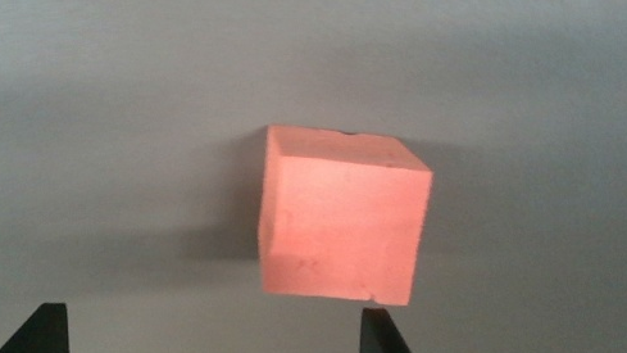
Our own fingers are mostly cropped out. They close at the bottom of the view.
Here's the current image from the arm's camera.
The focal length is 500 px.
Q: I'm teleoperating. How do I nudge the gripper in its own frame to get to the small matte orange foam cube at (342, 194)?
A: 4.8 cm to the right, 4.1 cm up, 3.4 cm forward
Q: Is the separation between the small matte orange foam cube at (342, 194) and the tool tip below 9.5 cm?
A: Yes
